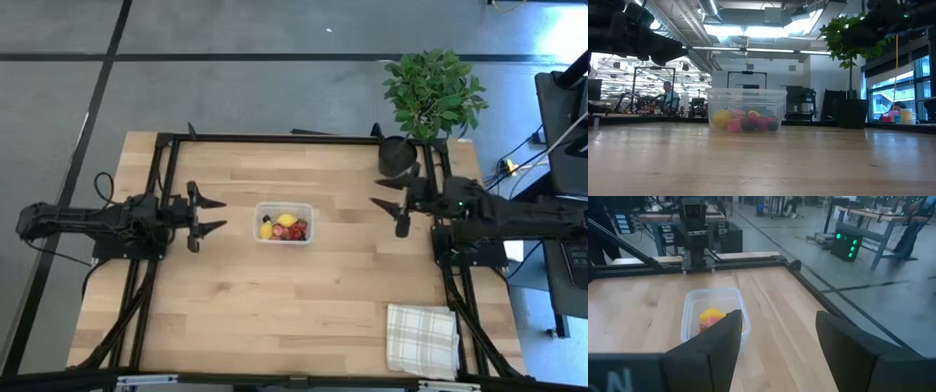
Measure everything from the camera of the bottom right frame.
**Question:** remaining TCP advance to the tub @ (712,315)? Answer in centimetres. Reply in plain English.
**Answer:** Counting only the direction the gripper points, the tub @ (712,315) is ahead of the jaw tips by 28.1 centimetres.

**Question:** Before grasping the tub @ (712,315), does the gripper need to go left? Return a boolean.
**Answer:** true

